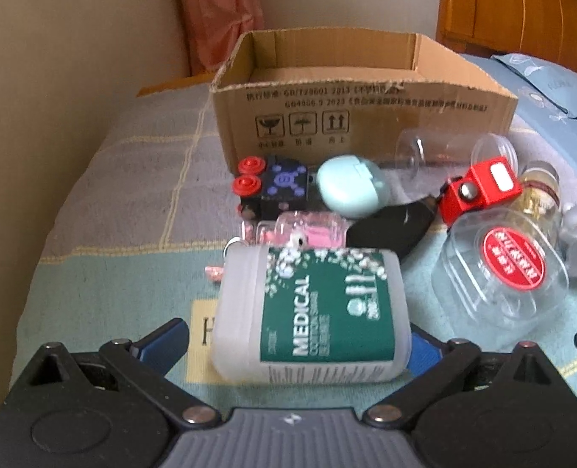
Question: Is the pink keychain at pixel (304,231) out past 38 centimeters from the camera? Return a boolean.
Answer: False

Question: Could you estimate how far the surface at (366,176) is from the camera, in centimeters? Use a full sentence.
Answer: Seen from the camera, the surface at (366,176) lies at a depth of 21.4 centimeters.

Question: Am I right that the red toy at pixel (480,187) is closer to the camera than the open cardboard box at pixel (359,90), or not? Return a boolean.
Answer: True

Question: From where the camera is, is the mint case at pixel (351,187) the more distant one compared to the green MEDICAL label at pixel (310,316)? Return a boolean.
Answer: True

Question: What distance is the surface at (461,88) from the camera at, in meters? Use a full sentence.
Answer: Measured from the camera, the surface at (461,88) is 0.195 meters away.

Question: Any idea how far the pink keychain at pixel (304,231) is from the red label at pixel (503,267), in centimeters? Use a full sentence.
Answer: The segment joining the pink keychain at pixel (304,231) and the red label at pixel (503,267) has a length of 11.2 centimeters.

